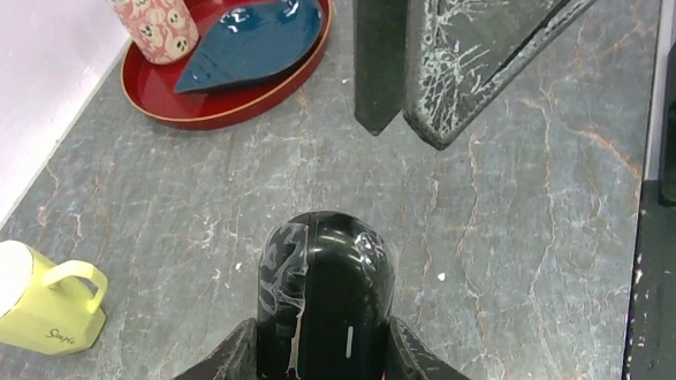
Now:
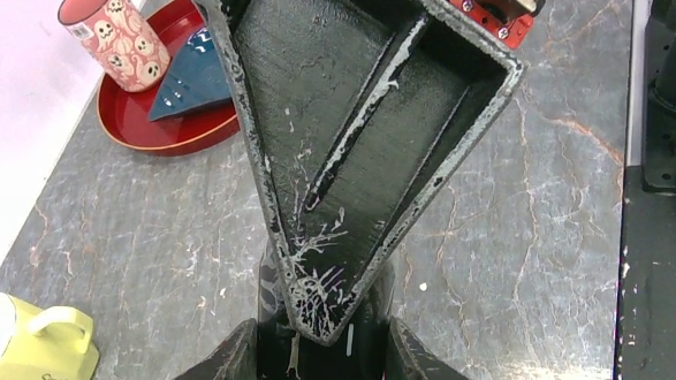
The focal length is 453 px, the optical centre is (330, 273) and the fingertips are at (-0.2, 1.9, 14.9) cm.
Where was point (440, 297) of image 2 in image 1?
[458, 288]
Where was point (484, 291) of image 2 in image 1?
[501, 286]
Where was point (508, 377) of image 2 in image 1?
[520, 368]
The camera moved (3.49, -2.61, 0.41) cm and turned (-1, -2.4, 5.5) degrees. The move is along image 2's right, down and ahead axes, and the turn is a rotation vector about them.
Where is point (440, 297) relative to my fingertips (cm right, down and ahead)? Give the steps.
Match in image 1: (458, 288)
Lens distortion: small
Corrected for the turn = (458, 288) rotated by (1, 2.4, -5.5) degrees = (479, 267)
Disparity in x = 479 - 440 = 39 px
Pixels from centre = 479 - 330 = 149 px
Depth = (focal length * move right - pixels from centre * move ahead) / disparity = (453 * 3.49 - 149 * 0.41) / 39 = (1580.97 - 61.09) / 39 = 1519.88 / 39 = 39.0 cm
Right of the camera = (x - centre x) * depth / focal length = (440 - 330) * 39.0 / 453 = 9.5 cm
Down from the camera = (y - centre y) * depth / focal length = (297 - 273) * 39.0 / 453 = 2.1 cm
Offset = (right, down, depth) - fingertips = (9.5, 2.1, 39.0) - (-0.2, 1.9, 14.9) = (9.7, 0.2, 24.1) cm
Would closing now pinch that exact spot? no
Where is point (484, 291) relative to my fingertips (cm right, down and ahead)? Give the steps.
Match in image 1: (501, 286)
Lens distortion: small
Corrected for the turn = (501, 286) rotated by (1, 2.4, -5.5) degrees = (523, 261)
Disparity in x = 523 - 484 = 39 px
Pixels from centre = 523 - 330 = 193 px
Depth = (focal length * move right - pixels from centre * move ahead) / disparity = (453 * 3.49 - 193 * 0.41) / 39 = (1580.97 - 79.13) / 39 = 1501.84 / 39 = 38.5 cm
Right of the camera = (x - centre x) * depth / focal length = (484 - 330) * 38.5 / 453 = 13.1 cm
Down from the camera = (y - centre y) * depth / focal length = (291 - 273) * 38.5 / 453 = 1.5 cm
Offset = (right, down, depth) - fingertips = (13.1, 1.5, 38.5) - (-0.2, 1.9, 14.9) = (13.3, -0.4, 23.6) cm
Would closing now pinch that exact spot? no
